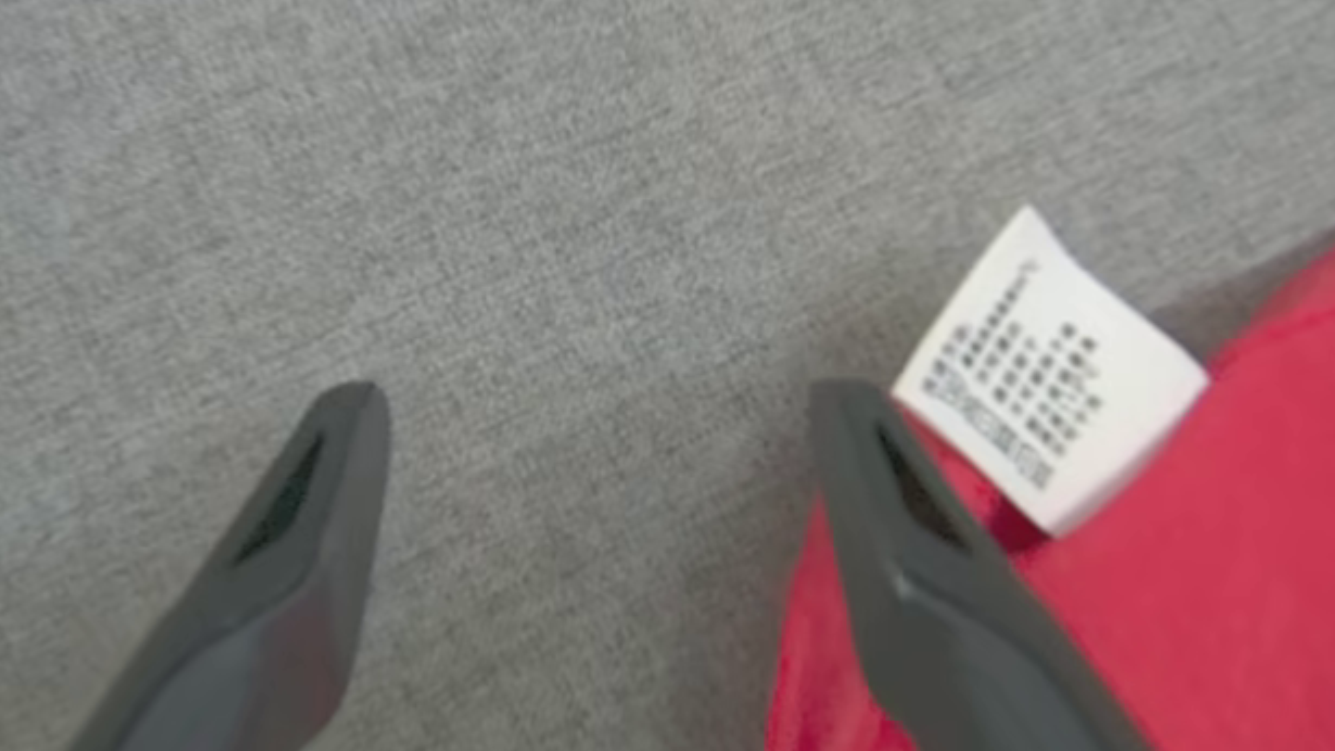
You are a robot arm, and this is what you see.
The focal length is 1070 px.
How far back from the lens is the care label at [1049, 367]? 11.3 cm, roughly.
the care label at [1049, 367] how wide I'd say 2.8 cm.
